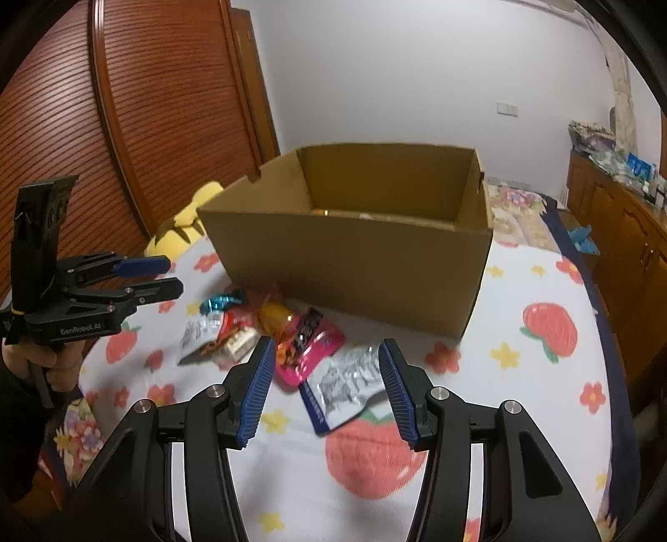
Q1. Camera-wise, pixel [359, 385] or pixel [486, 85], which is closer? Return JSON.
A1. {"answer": "pixel [359, 385]"}

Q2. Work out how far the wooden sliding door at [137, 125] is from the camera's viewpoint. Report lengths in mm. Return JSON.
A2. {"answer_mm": 590}

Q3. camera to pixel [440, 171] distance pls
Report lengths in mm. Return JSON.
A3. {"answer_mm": 330}

